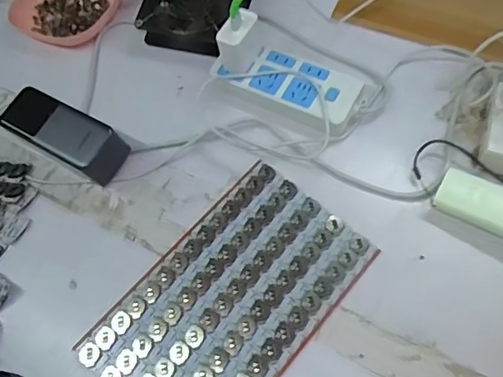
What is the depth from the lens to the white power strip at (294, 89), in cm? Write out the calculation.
Edges: (224, 84), (347, 126)
True span across the line of sight ≈ 14.7 cm
Apparent span = √((347 - 224)² + (126 - 84)²) = 130 px
Focal length ≈ 490 px
Depth = focal length · true span / apparent span = 490 · 14.7 / 130 = 55.4 cm
